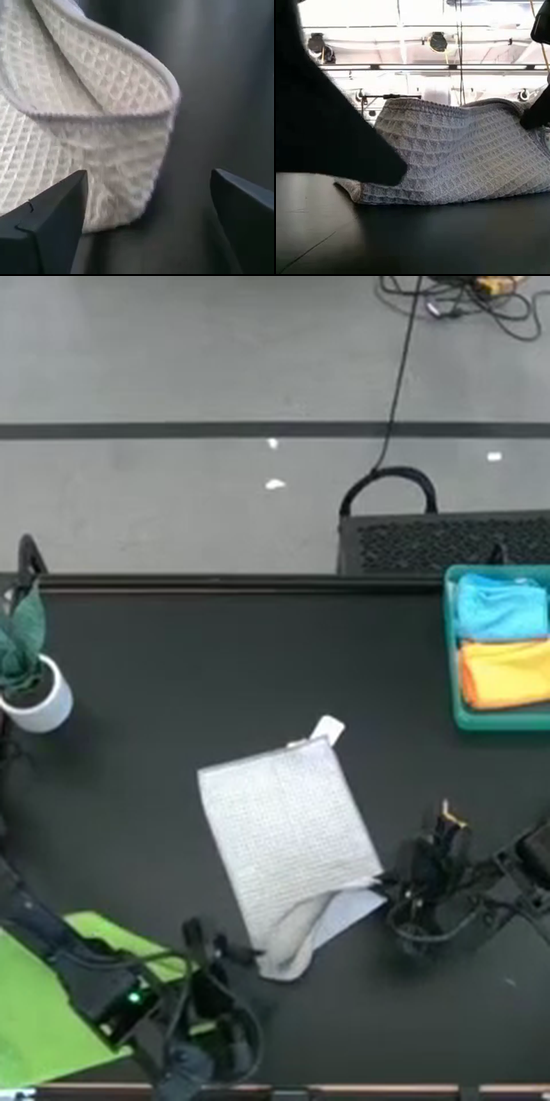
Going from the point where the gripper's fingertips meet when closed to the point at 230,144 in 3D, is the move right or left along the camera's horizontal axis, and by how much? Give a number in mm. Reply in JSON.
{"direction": "right", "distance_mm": 50}

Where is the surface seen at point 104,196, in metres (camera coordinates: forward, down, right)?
(0.120, 0.029, -0.016)

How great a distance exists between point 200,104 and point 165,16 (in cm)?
13.1

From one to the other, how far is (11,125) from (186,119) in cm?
11.7

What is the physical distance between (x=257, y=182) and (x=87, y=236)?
0.306ft

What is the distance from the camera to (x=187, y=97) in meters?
0.177

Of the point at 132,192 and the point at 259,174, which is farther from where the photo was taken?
the point at 259,174

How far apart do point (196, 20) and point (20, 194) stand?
222 millimetres

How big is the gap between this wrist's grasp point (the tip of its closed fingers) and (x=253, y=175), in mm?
64

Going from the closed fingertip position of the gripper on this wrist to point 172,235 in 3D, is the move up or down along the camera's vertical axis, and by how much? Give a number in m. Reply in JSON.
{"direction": "down", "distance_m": 0.027}

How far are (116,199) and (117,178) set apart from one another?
0.012 m

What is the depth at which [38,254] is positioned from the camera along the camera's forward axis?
0.060m

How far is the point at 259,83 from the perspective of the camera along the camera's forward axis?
0.601 feet

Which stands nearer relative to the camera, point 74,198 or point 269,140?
point 74,198

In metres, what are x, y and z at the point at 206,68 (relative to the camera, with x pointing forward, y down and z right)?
(0.198, -0.055, 0.055)

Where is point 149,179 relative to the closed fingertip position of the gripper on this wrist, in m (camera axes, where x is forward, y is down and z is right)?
(0.008, 0.000, 0.000)

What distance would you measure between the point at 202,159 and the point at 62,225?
94 millimetres

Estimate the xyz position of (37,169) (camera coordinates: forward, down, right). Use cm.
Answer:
(14.1, 1.9, -5.8)

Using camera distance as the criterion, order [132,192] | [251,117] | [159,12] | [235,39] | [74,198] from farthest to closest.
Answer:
[159,12], [235,39], [251,117], [132,192], [74,198]

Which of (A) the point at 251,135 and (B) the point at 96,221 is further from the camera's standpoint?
(A) the point at 251,135

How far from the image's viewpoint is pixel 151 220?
0.124 m

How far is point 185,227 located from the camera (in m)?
0.121

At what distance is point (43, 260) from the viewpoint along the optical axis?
0.204ft

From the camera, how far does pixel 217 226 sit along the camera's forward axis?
0.120 metres

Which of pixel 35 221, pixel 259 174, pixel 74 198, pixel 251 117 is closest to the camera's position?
pixel 35 221

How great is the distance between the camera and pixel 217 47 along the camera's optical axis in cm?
21.5

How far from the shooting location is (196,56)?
8.22 inches
